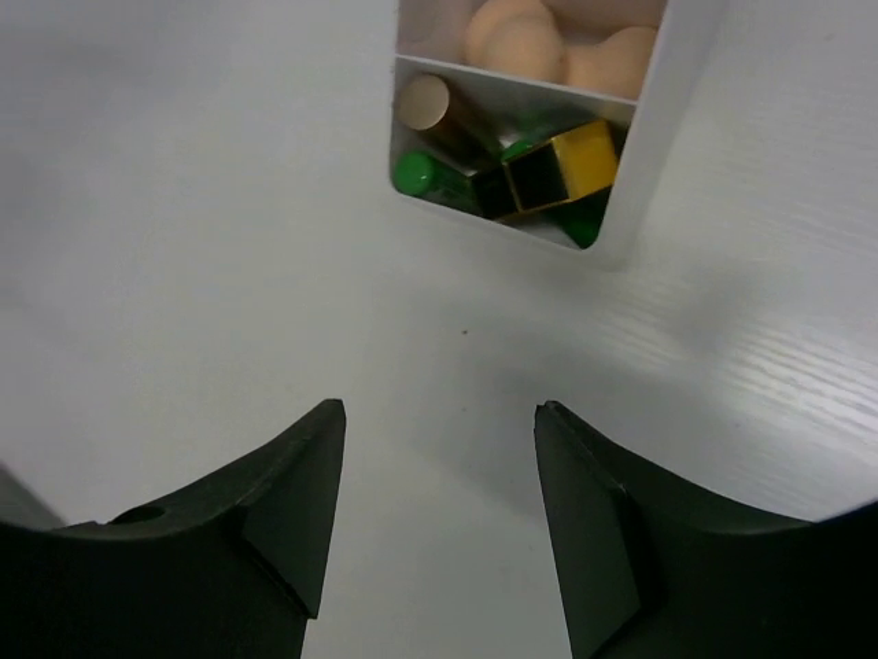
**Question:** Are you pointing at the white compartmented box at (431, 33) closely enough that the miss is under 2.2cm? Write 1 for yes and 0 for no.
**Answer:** 0

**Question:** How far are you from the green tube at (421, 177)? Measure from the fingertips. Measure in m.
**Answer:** ~0.107m

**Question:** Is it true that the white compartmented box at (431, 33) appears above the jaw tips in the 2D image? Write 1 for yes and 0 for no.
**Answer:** 1

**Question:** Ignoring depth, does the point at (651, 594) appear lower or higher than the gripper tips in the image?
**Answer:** lower

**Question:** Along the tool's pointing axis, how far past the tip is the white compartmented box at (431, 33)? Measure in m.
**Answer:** ~0.145m

